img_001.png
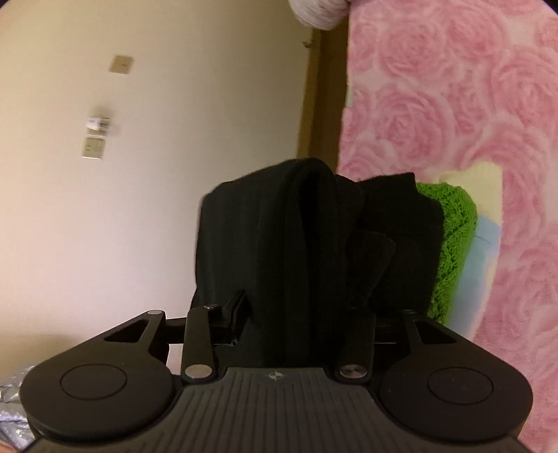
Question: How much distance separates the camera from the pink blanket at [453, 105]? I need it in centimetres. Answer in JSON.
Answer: {"answer_cm": 23.9}

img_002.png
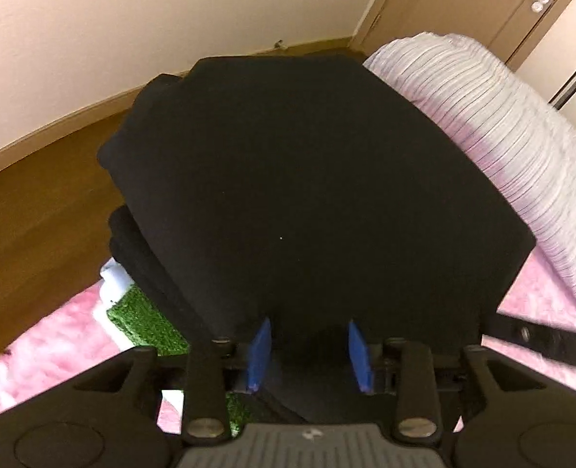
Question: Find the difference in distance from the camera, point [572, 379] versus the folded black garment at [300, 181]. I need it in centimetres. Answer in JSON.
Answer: {"answer_cm": 31.9}

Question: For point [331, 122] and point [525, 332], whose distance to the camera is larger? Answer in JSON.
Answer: {"answer": "point [331, 122]"}

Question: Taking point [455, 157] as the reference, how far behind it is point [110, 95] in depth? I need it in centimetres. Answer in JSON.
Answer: {"answer_cm": 83.6}

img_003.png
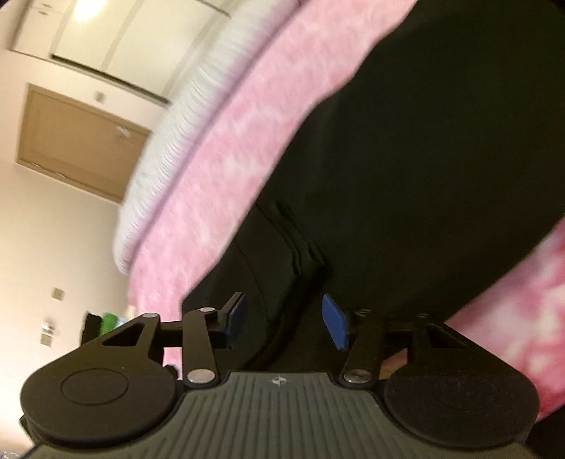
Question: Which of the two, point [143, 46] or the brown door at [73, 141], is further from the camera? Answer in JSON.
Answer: {"answer": "brown door at [73, 141]"}

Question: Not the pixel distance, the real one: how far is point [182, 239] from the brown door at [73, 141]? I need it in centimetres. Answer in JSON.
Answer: {"answer_cm": 231.2}

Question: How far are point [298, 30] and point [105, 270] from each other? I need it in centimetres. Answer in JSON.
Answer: {"answer_cm": 215.8}

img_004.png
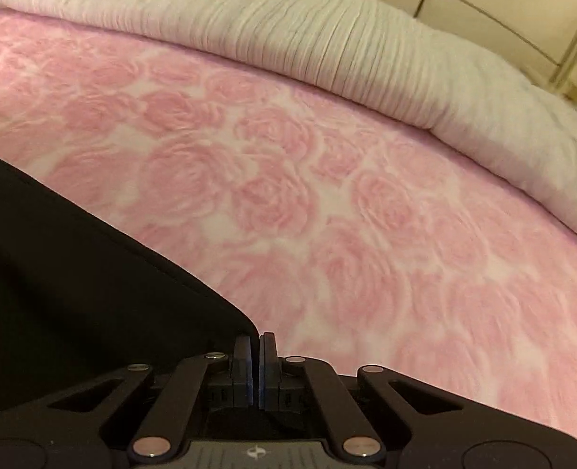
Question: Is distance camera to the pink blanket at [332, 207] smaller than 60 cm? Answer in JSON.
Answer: {"answer": true}

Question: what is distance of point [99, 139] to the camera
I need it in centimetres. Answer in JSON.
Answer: {"answer_cm": 41.8}

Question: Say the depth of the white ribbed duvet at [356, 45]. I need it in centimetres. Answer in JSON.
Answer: {"answer_cm": 57.3}

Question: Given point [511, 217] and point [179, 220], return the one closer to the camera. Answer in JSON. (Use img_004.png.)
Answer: {"answer": "point [179, 220]"}

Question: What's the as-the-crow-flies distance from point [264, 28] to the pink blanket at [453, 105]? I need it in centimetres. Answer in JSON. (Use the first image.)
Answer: {"answer_cm": 132.3}

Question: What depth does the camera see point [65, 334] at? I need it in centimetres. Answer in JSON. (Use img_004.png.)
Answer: {"answer_cm": 20.6}

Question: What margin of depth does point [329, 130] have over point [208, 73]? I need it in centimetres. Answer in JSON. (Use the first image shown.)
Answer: {"answer_cm": 20.2}

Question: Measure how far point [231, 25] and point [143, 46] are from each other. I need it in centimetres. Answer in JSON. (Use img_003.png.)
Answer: {"answer_cm": 140.1}

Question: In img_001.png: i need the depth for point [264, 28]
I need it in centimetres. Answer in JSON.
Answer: {"answer_cm": 109.6}

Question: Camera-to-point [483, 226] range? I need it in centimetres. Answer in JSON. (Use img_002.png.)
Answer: {"answer_cm": 21.1}

